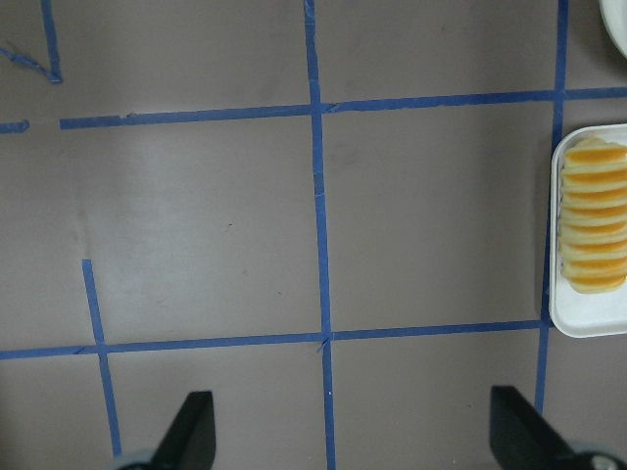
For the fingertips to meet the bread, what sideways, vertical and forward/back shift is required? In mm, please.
Right by 247 mm, up by 55 mm, forward by 273 mm
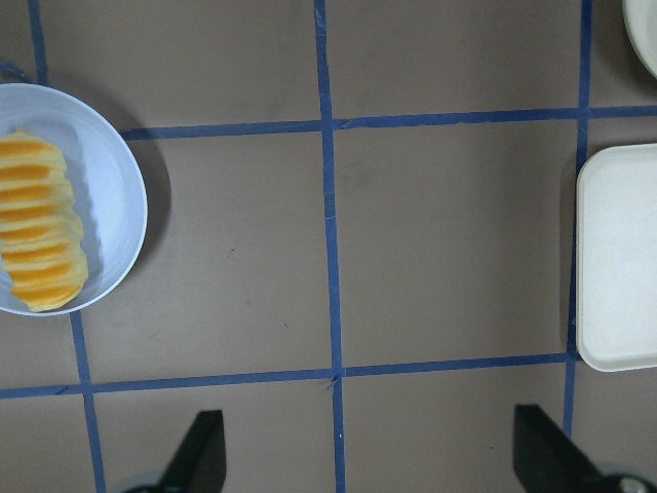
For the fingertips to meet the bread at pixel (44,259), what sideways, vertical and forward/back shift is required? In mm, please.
Left by 250 mm, up by 21 mm, forward by 238 mm
